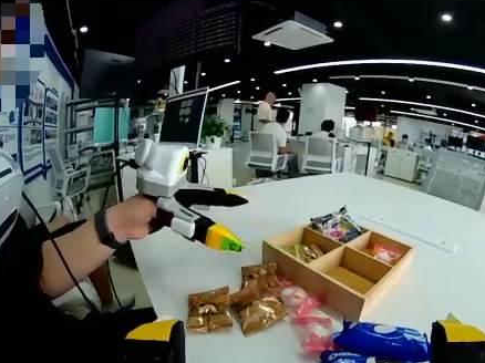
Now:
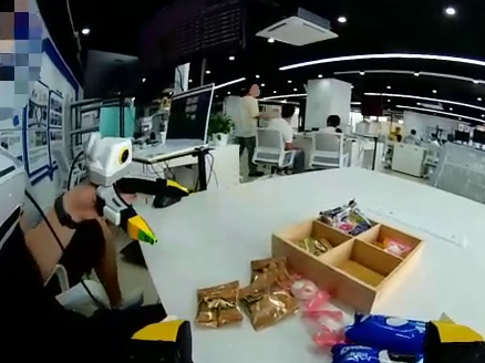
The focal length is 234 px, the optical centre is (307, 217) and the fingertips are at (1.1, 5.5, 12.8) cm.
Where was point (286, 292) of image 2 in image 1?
[275, 299]
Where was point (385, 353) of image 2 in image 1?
[373, 360]
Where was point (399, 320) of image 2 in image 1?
[387, 327]
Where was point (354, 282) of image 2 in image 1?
[343, 289]
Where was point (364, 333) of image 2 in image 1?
[353, 340]
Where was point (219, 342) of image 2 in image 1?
[210, 347]
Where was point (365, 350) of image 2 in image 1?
[353, 357]
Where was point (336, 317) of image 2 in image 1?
[324, 323]
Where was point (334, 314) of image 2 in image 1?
[322, 320]
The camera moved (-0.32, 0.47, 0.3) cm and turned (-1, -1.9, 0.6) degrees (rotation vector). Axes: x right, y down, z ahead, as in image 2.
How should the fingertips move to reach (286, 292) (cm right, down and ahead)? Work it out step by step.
Same point in image 1: (275, 299)
Lens distortion: small
Corrected for the turn = (275, 299) rotated by (1, 1.9, -0.6) degrees = (284, 294)
Shift in x = 284 − 286 = -2 px, too small to triangulate
Estimated depth ≈ 29.7 cm
Right of the camera ≈ -2.8 cm
Down from the camera ≈ 9.9 cm
Offset = (right, down, depth) − fingertips = (-2.8, 9.9, 29.7) − (1.1, 5.5, 12.8) = (-3.9, 4.4, 16.9) cm
Between the fingers? no
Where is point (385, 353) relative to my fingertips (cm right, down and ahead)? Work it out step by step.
Same point in image 1: (373, 360)
Lens distortion: too large to triangulate
Estimated depth ≈ 18.8 cm
Right of the camera ≈ 7.5 cm
Down from the camera ≈ 13.0 cm
Offset = (right, down, depth) − fingertips = (7.5, 13.0, 18.8) − (1.1, 5.5, 12.8) = (6.4, 7.5, 6.0) cm
Between the fingers? no
